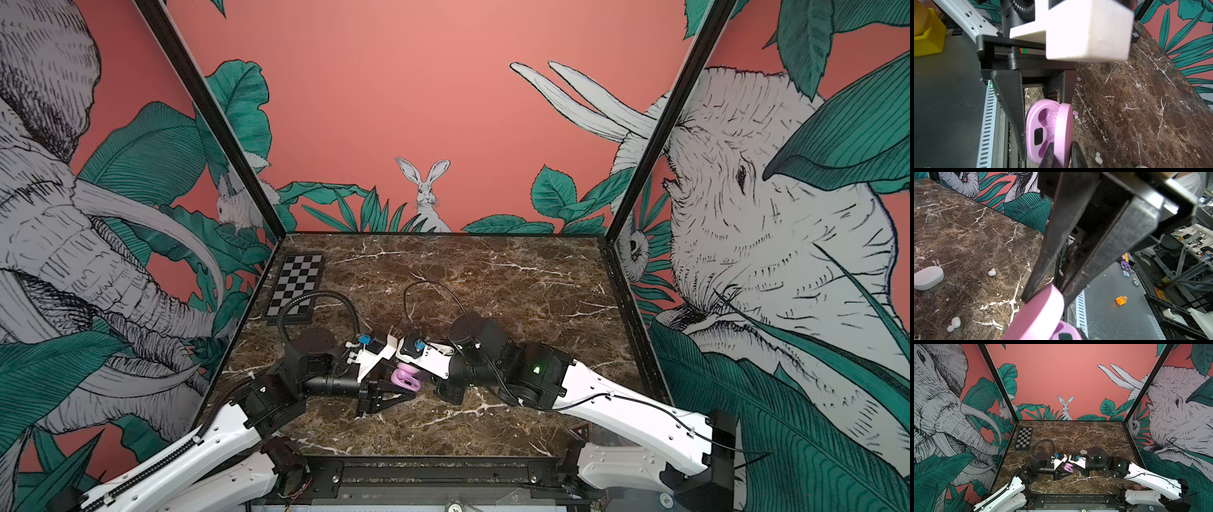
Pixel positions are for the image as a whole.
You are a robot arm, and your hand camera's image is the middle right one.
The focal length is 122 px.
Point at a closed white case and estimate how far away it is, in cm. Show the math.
Position in the image: (927, 277)
Endpoints: (923, 269), (932, 287)
Span in the image = √((932 - 923)² + (287 - 269)²) = 20 px
Physical span ≈ 4.7 cm
Distance from the camera = focal length · physical span / span in the image = 122 · 4.7 / 20 = 28.7 cm
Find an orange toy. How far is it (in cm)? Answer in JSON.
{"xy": [1121, 300], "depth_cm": 51.2}
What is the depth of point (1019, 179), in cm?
60.5
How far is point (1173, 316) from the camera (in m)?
0.608
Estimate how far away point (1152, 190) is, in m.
0.067
